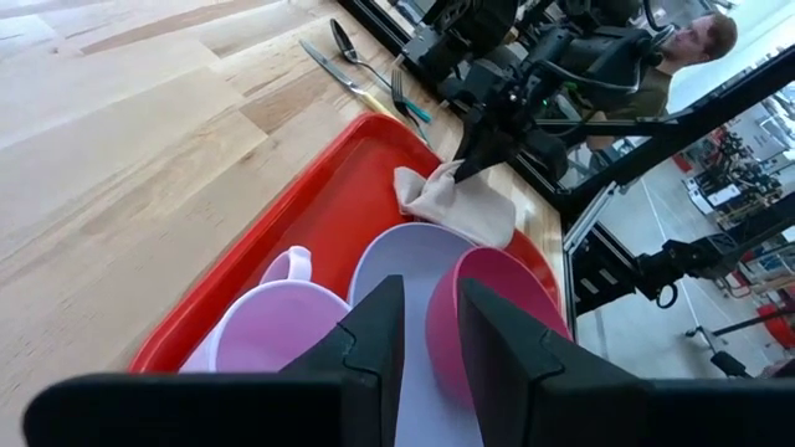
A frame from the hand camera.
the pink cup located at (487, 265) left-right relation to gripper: Right
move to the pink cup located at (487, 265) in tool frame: Right 2.7 inches, down 4.1 inches, forward 9.5 inches
